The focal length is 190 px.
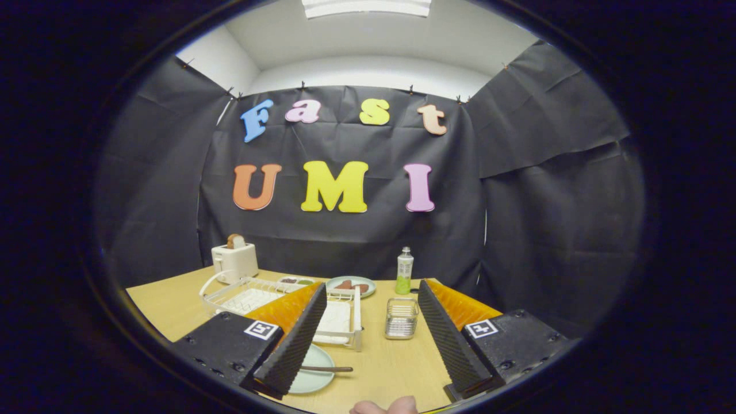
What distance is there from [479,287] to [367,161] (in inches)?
44.21

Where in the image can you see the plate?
[313,374]

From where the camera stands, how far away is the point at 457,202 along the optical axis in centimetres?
103.4

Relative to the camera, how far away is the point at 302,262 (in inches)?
34.44

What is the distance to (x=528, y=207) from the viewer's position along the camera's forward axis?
2.169ft

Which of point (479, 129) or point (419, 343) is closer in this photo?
point (419, 343)

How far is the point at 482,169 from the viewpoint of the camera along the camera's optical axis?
103.6 cm

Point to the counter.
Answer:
[391,368]

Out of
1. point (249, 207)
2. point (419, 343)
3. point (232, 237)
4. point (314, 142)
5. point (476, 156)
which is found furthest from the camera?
point (476, 156)

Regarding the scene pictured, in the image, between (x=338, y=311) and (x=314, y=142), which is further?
(x=314, y=142)

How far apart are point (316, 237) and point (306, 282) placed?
0.949ft

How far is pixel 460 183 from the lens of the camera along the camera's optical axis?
1.05 m

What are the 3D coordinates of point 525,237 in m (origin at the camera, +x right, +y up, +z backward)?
(0.737, -0.144, -0.658)

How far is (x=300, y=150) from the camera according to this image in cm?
93.7

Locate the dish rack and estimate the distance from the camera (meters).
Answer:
(339, 316), 0.423 meters

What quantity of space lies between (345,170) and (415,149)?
1.517 feet

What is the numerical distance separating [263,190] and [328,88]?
92.4 centimetres

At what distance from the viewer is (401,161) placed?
3.432 feet

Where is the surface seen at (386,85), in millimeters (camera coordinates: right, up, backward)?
(102, 1111, -1100)

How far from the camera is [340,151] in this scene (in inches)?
38.87
